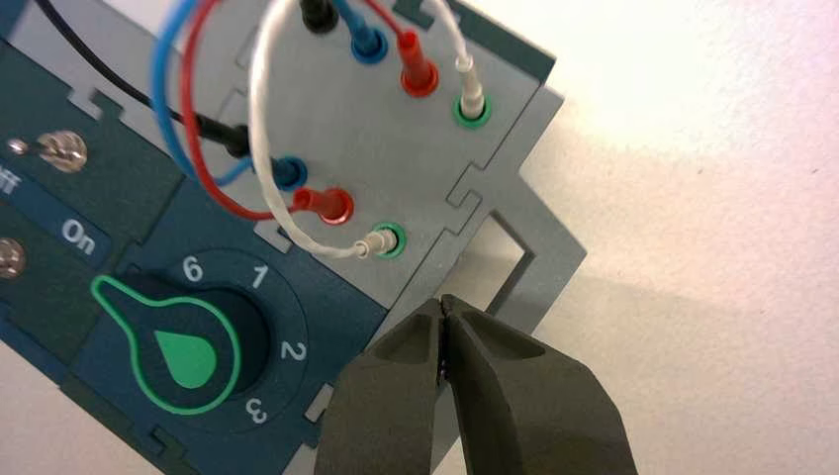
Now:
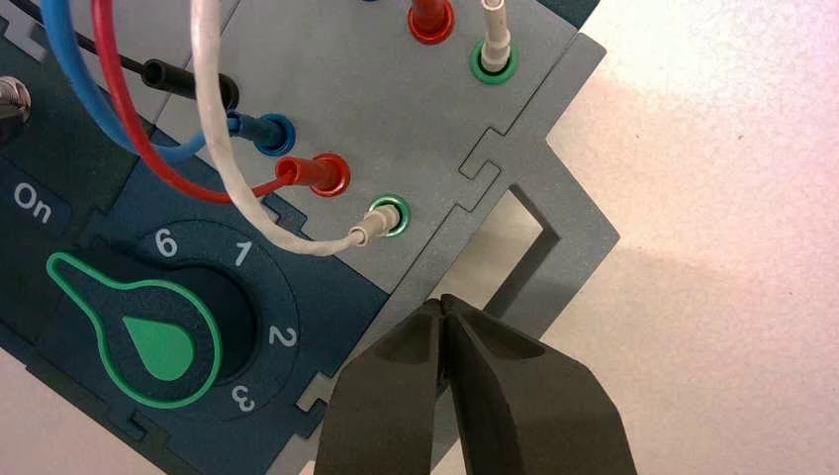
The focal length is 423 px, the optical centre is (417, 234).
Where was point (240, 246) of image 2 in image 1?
[258, 271]
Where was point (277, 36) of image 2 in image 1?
[293, 94]
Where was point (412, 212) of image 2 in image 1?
[407, 236]
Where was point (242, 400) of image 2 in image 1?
[256, 412]
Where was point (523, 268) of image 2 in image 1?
[506, 284]
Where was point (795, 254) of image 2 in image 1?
[762, 276]
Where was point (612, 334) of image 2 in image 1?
[601, 357]
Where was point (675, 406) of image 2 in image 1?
[666, 426]
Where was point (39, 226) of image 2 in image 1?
[82, 257]
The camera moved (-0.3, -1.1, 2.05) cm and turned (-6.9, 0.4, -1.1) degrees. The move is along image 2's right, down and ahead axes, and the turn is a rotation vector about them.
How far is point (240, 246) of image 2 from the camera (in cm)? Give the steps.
Same point in image 1: (258, 271)
Lens distortion: small
Corrected for the turn = (258, 271) rotated by (6.9, -0.4, 1.1) degrees = (255, 217)
Disparity in y = 217 - 246 = -29 px
Pixels from centre = 217 - 234 = -17 px
Depth = (focal length · move down - pixels from centre · move ahead) / disparity = (423 · (-1.1) - (-17) · 2.05) / (-29) = (-465.3 - (-34.85)) / (-29) = -430.45 / (-29) = 14.8 cm
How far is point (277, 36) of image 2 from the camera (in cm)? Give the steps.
Same point in image 1: (293, 94)
Lens distortion: small
Corrected for the turn = (293, 94) rotated by (6.9, -0.4, 1.1) degrees = (287, 32)
Disparity in x = 287 - 277 = 10 px
Pixels from centre = 287 - 417 = -130 px
Depth = (focal length · move right - pixels from centre · move ahead) / disparity = (423 · (-0.3) - (-130) · 2.05) / 10 = (-126.9 - (-266.5)) / 10 = 139.6 / 10 = 14.0 cm
